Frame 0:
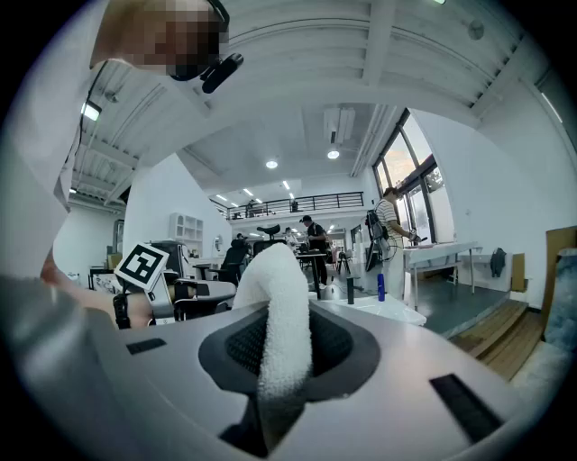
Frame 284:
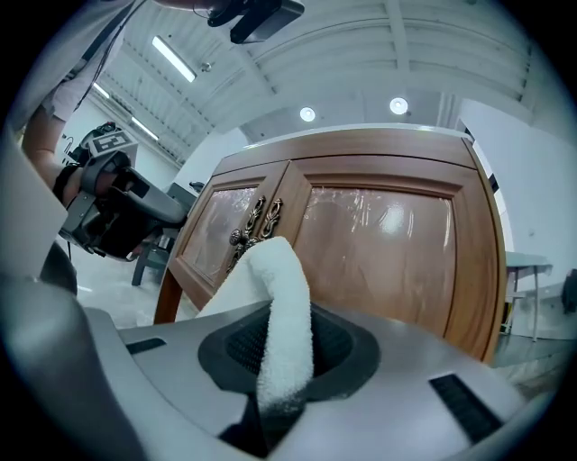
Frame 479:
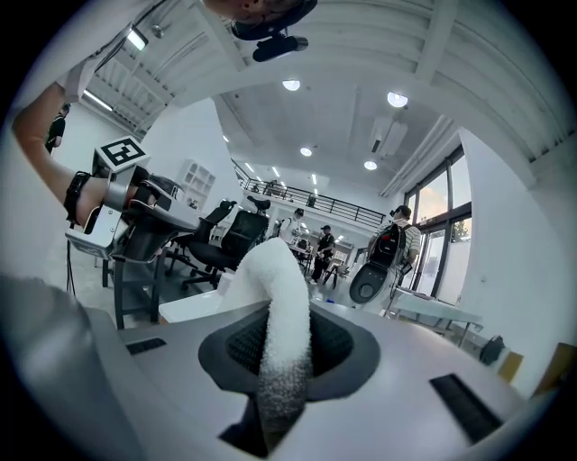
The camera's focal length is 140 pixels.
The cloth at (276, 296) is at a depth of 0.09 metres.
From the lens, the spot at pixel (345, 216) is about 6.08 metres away.
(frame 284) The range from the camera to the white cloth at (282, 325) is 0.08 metres.
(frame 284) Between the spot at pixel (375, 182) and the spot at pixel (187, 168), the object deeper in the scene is the spot at pixel (187, 168).
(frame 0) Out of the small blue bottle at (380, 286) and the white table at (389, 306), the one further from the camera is the small blue bottle.
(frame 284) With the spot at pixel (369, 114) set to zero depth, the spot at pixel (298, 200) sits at -2.72 metres.
